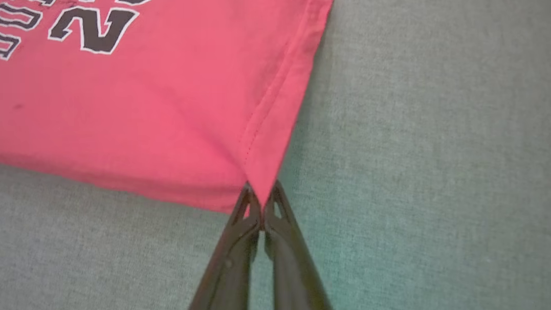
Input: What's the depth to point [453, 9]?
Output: 7.7 inches.
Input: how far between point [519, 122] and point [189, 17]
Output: 9.1 inches.
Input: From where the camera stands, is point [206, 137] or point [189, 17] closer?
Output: Point [206, 137].
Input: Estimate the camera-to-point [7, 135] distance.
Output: 6.0 inches.
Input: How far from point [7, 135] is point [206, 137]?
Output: 5.5 inches.
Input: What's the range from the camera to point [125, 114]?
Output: 6.2 inches.
